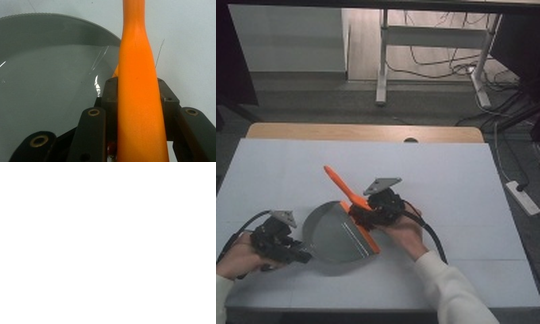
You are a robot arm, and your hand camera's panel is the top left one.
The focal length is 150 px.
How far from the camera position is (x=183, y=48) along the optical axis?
0.174 m

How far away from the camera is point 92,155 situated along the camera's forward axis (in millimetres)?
48

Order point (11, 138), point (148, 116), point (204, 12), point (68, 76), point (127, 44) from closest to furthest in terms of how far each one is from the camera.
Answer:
point (148, 116)
point (127, 44)
point (11, 138)
point (68, 76)
point (204, 12)

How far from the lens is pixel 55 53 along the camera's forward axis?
0.595ft

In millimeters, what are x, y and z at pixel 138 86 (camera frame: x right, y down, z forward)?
(17, 3, 80)

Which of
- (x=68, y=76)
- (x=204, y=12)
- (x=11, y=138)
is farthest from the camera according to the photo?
(x=204, y=12)

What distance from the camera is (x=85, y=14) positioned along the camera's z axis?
0.704 ft

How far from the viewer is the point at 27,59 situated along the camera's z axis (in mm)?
180

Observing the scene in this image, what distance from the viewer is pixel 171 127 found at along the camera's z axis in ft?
0.254

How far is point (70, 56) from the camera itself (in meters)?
0.178

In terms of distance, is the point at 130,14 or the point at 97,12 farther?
the point at 97,12

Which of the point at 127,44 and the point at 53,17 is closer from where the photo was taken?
the point at 127,44

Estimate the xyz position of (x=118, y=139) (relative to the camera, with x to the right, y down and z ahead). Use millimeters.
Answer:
(5, 29, 72)

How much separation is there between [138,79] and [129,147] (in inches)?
1.42

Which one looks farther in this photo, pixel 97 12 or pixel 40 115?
pixel 97 12

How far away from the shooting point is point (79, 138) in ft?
0.186

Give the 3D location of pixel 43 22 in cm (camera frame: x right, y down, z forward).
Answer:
(-7.6, -6.9, 18.0)

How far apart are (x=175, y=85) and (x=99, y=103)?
0.322 feet

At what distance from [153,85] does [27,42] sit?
0.168m

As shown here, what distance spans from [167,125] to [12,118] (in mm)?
141

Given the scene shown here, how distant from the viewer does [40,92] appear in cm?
15.7

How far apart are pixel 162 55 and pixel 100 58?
0.242 ft
